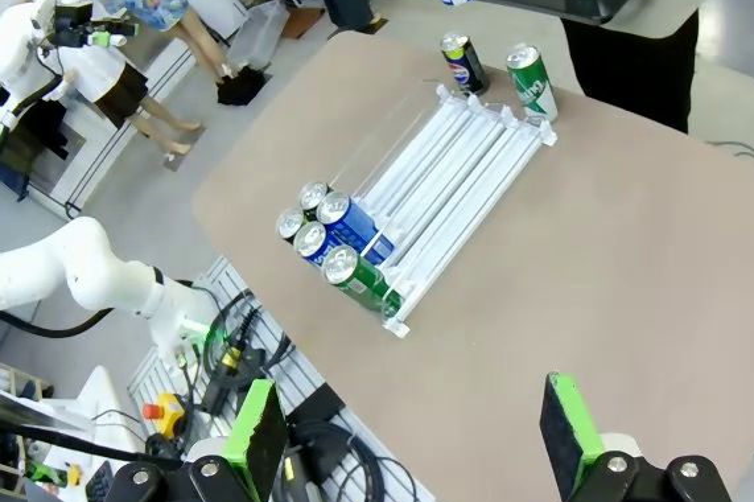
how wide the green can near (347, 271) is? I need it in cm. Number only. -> 5.1
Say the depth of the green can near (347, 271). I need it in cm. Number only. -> 57.3
